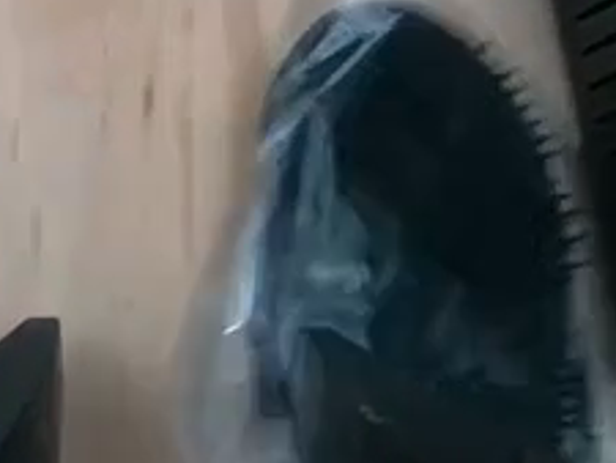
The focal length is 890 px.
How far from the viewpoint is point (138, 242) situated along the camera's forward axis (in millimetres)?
126

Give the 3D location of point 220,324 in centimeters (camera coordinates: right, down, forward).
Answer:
(-1.3, 1.3, 12.8)

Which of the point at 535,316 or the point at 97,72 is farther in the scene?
the point at 535,316

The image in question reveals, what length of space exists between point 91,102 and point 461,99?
6.5 cm

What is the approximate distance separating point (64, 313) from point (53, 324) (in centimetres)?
1.8

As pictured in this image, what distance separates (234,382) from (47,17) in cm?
5.9

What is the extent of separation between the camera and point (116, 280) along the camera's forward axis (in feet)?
0.40

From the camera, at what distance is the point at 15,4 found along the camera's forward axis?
12.3cm

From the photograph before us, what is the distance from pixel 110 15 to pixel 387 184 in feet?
0.17

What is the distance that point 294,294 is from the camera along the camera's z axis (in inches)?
5.21

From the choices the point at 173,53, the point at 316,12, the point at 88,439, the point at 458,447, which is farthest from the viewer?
the point at 316,12

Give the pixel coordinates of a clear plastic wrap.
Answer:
(417, 283)

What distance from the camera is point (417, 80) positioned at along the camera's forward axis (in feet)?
0.51

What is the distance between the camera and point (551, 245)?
6.43 inches

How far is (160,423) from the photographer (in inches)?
4.78

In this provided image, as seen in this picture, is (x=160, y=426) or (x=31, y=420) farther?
(x=160, y=426)

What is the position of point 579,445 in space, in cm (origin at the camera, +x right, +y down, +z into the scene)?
(4.3, 3.5, 16.0)

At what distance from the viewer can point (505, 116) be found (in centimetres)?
16.4
